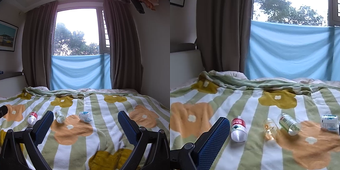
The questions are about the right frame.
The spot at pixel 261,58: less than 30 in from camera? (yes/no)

no

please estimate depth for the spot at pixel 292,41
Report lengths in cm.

126.6

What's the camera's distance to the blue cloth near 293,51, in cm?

129.2

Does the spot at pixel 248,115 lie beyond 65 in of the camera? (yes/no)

no

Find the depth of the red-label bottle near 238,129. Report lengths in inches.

18.7

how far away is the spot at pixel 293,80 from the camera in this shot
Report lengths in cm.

115.8

